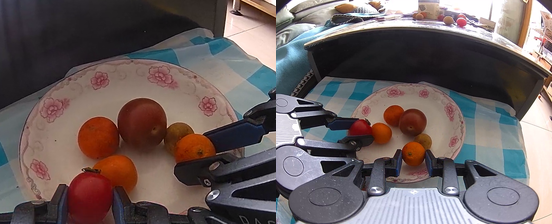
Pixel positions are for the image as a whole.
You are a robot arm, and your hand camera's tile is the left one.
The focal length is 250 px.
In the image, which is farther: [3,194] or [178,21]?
[178,21]

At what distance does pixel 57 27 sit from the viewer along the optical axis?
0.23m

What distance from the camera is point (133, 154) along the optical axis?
20.5 centimetres

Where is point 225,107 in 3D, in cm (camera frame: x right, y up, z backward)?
(7.8, 0.5, -20.7)

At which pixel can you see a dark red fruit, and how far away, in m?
(142, 122), 0.189 m

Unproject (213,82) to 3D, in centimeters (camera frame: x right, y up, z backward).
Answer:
(9.1, 3.6, -28.2)

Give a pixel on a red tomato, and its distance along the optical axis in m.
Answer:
[89, 198], 0.130 m

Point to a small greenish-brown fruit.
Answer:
(177, 133)

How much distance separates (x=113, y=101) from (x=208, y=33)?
0.22 metres

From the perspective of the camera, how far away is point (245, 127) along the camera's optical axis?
0.15m

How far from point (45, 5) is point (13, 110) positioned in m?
0.11

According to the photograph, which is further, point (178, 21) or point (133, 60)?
point (178, 21)

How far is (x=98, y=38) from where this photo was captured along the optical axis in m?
0.27

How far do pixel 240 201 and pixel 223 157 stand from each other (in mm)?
45

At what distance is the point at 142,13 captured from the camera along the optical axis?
0.928 feet

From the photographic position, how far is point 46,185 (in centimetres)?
16.8

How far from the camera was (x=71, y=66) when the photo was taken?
0.27 m

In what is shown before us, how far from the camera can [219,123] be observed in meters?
0.21

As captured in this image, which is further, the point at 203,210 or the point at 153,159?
the point at 153,159

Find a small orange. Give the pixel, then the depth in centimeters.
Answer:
(193,147), 17.1 centimeters

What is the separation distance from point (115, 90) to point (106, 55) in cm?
6.1
